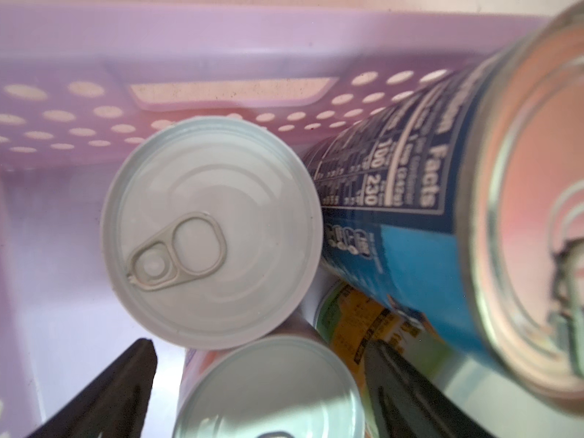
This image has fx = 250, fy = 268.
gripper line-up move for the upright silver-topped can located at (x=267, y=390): Right 3 mm and down 8 mm
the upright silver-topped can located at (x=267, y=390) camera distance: 92 mm
